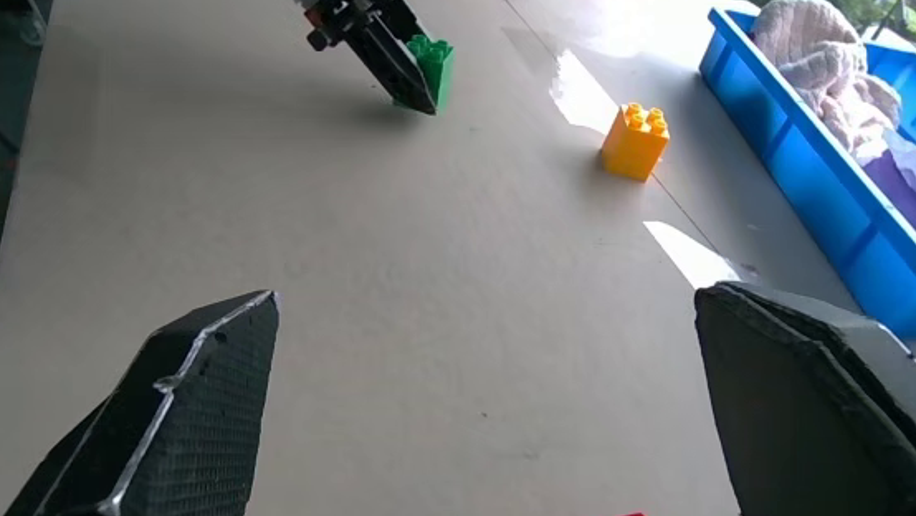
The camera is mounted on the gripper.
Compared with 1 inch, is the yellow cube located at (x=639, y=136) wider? yes
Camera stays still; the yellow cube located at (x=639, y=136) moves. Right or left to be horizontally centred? left
